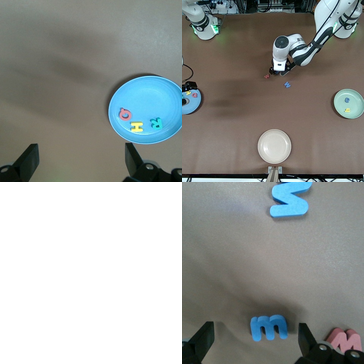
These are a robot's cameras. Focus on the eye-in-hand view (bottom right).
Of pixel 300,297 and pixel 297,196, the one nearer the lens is pixel 297,196.
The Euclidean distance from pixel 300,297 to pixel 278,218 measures 8 cm.
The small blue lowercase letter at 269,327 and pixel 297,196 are 12 cm apart.
